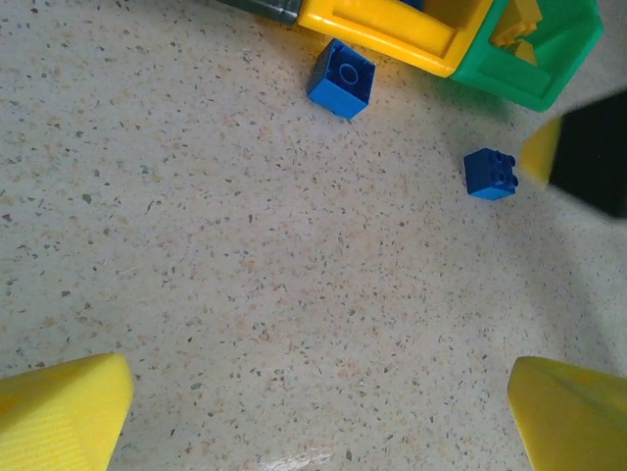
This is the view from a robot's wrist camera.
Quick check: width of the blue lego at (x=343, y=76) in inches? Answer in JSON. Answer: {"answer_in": 1.5}
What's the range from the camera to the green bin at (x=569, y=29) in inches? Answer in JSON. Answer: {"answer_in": 11.8}
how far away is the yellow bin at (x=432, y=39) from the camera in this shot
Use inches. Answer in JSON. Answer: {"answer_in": 9.4}
